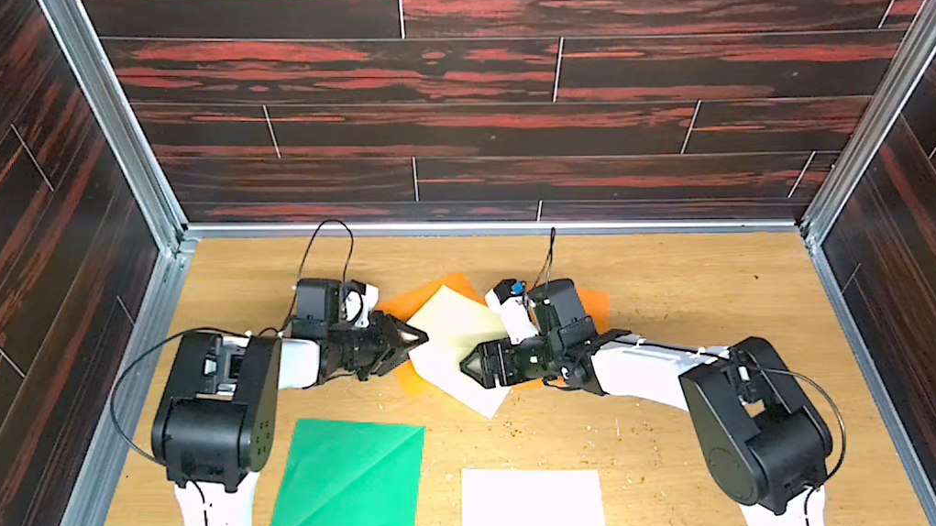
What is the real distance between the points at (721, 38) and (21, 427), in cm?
108.4
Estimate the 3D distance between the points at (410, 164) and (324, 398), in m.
0.420
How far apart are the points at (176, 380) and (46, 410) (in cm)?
42.5
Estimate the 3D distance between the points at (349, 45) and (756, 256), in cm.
78.2
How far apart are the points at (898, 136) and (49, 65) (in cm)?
125.0
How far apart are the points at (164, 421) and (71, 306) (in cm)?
47.5
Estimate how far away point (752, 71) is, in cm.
99.8
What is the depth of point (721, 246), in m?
1.214
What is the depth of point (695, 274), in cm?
117.4
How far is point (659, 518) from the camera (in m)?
0.902
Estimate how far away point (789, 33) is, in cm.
95.6
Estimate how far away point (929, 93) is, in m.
0.971
